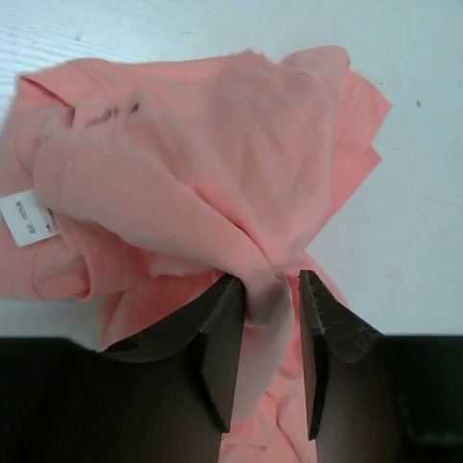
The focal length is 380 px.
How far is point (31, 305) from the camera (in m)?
0.230
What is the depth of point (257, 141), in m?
0.238
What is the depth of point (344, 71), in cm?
32.0
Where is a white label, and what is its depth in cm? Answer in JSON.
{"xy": [27, 217], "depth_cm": 20.8}
